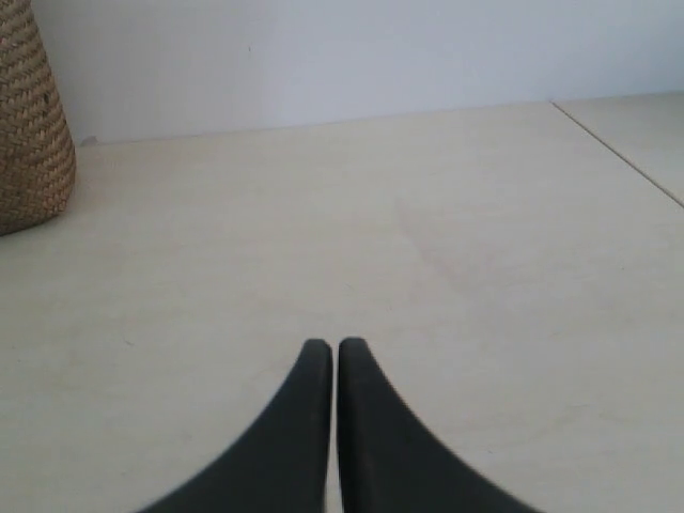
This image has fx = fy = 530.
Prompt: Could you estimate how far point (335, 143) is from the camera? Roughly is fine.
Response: 62 cm

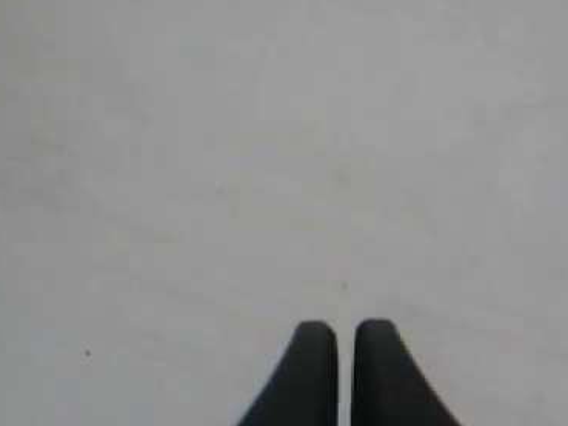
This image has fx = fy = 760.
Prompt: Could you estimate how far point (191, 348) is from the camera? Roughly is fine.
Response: 25 cm

